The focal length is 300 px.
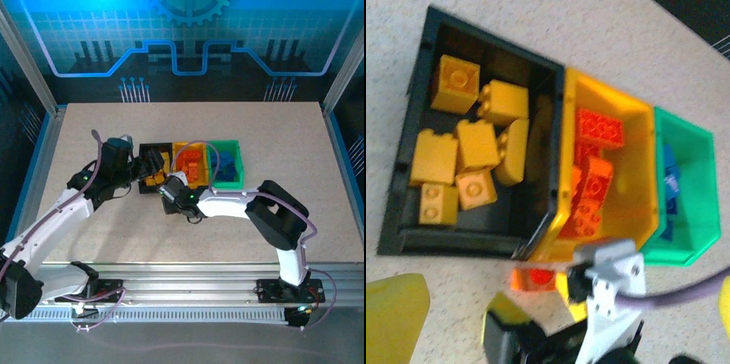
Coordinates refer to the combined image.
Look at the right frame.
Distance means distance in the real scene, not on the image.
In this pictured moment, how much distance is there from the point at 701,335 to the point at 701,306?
4.0cm

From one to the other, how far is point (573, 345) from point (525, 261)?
0.09m

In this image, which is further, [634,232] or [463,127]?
[634,232]

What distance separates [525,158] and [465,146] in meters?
0.06

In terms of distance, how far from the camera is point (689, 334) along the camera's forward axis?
0.41 meters

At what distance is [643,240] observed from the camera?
30.4 centimetres

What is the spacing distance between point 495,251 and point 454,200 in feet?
0.18

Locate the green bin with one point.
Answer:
(697, 190)

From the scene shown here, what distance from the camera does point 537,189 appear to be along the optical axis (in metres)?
0.26

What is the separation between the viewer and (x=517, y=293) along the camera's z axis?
294 mm

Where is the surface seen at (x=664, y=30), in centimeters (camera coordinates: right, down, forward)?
(20.7, -27.0, 50.9)

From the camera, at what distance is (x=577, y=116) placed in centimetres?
31.4

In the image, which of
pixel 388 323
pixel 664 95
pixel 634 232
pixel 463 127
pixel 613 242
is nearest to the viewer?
pixel 388 323

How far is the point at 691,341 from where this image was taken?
1.333 feet

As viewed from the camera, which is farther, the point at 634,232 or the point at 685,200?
the point at 685,200

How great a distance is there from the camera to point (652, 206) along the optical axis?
0.983 ft

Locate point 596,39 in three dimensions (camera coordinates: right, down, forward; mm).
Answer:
(69, -202, 414)

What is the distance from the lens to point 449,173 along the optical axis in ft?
0.81
